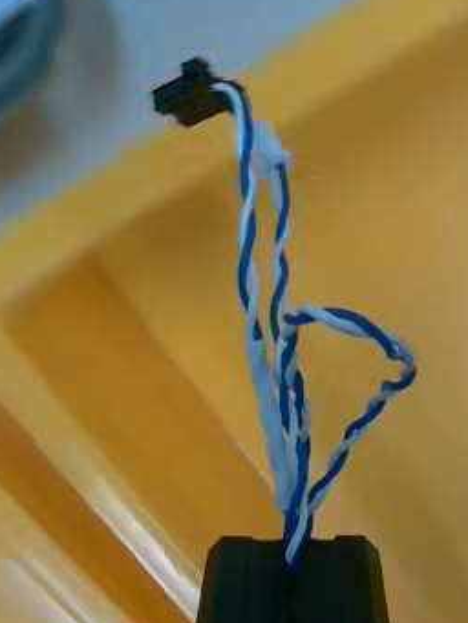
**Question:** Tell me the distance from the viewpoint to pixel (x=53, y=574). Answer in m. Answer in JSON.
**Answer:** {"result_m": 0.247}

**Question:** Please tell me whether pixel (x=244, y=384) or pixel (x=83, y=435) is farther from the camera. Answer in JSON.
**Answer:** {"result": "pixel (x=244, y=384)"}

**Question:** Would you say pixel (x=311, y=368) is behind pixel (x=255, y=35), depth-wise, from the camera's view? Answer in JSON.
**Answer:** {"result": true}

**Question:** Pixel (x=92, y=77) — depth? Answer in m. Answer in JSON.
**Answer:** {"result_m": 0.243}

**Question:** Depth to pixel (x=223, y=368), please. Answer in m. Answer in JSON.
**Answer:** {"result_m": 0.284}

